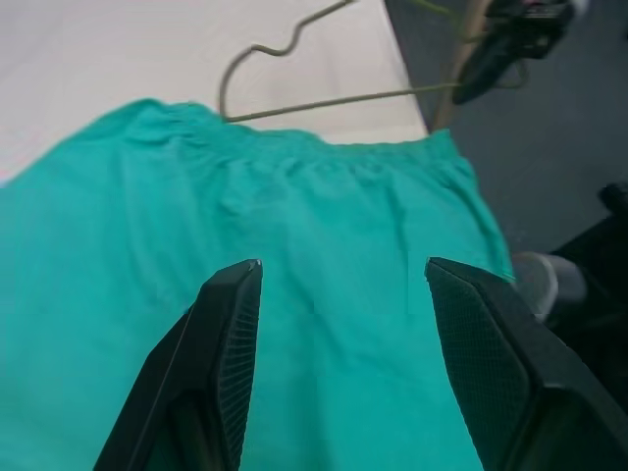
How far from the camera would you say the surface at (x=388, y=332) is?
21.0 cm

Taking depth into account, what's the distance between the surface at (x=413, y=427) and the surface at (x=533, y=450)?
13.8 cm

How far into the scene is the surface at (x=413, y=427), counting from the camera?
18.8 cm

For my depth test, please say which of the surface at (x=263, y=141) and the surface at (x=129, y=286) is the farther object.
The surface at (x=263, y=141)

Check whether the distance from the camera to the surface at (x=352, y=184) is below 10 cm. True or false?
False

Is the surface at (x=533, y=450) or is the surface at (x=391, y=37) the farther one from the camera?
The surface at (x=391, y=37)

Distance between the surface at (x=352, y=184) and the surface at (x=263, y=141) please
7.5 cm

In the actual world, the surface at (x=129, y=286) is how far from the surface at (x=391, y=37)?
40.5 cm

